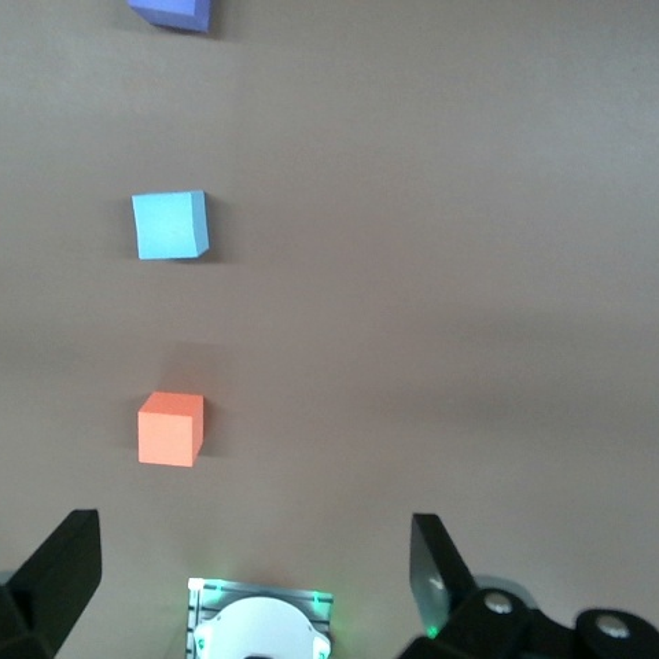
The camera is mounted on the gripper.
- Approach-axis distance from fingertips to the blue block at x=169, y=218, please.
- 37.2cm.
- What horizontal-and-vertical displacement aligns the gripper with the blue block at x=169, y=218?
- 10.9cm left; 12.8cm up.
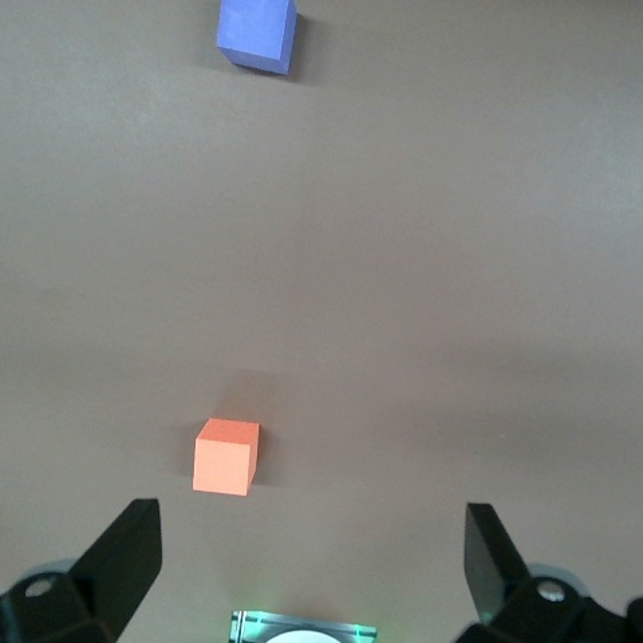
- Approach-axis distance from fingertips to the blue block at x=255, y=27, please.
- 33.5cm.
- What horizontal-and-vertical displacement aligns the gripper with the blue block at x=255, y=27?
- 7.3cm left; 28.9cm up.
